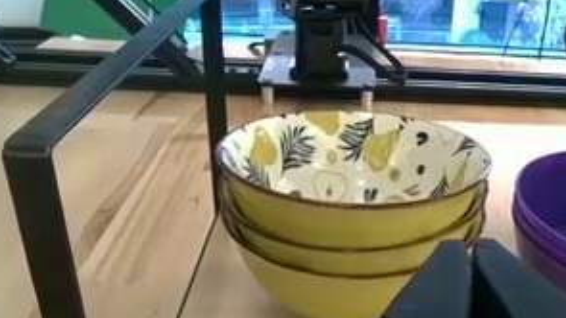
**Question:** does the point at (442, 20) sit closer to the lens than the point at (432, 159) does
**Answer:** no

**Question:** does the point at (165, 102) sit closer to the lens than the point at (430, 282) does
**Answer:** no

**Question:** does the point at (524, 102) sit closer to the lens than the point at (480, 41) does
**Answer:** yes

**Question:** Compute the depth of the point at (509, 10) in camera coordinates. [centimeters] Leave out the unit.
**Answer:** 319.4

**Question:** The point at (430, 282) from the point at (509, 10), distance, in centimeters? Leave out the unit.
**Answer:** 343.7

